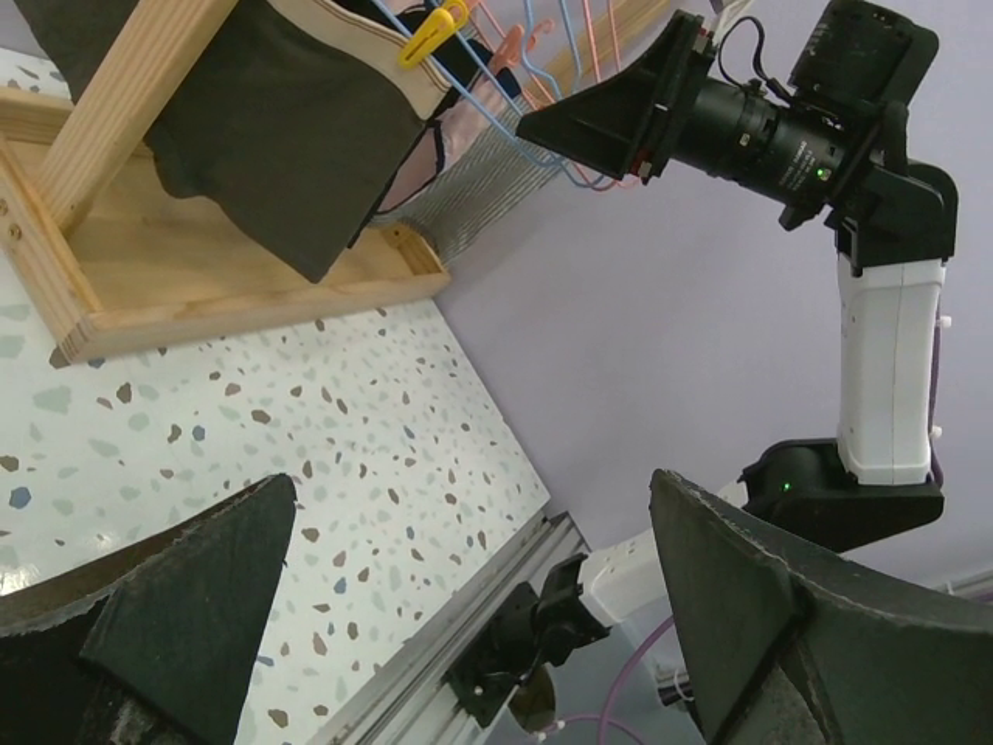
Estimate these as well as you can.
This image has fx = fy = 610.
The yellow clip near (x=446, y=27) closer than 21 cm to the fingertips?
No
